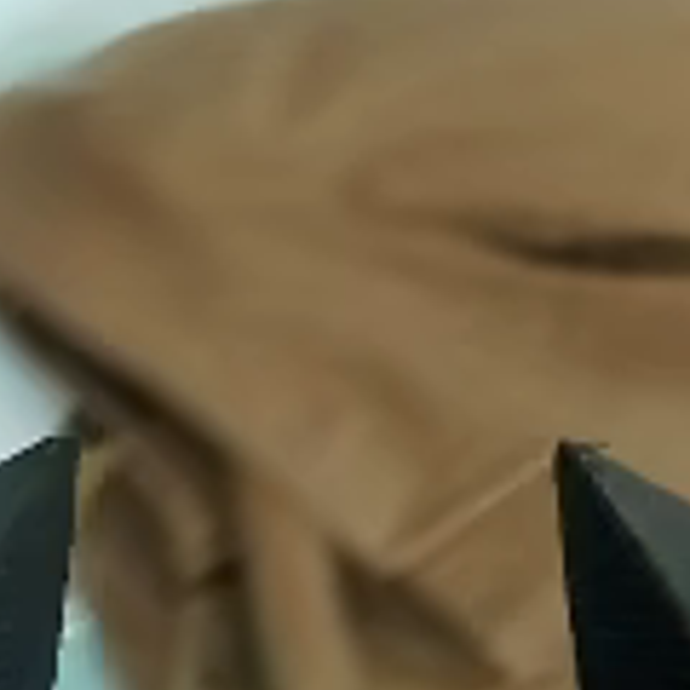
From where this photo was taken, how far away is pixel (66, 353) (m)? 0.276 m
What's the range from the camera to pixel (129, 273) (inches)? 10.9 in
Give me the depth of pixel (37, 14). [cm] 26.0 cm
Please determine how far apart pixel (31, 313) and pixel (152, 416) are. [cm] 3.6 cm
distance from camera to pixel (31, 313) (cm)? 27.2 cm
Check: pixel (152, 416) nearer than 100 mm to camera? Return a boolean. false
